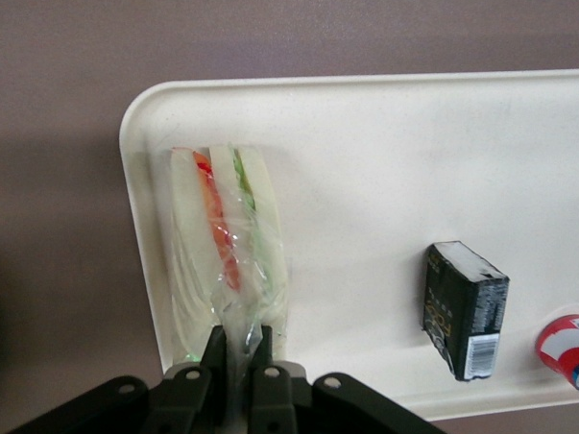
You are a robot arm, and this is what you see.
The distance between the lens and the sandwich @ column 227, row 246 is 16.6 centimeters.
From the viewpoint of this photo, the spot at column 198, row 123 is 21.2 centimeters away.
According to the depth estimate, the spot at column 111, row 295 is 24.7 centimeters from the camera.
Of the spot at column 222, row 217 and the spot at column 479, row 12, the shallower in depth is the spot at column 222, row 217.
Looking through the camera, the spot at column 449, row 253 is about 24.8 centimeters away.
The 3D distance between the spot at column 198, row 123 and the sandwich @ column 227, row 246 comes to 8.5 centimeters.
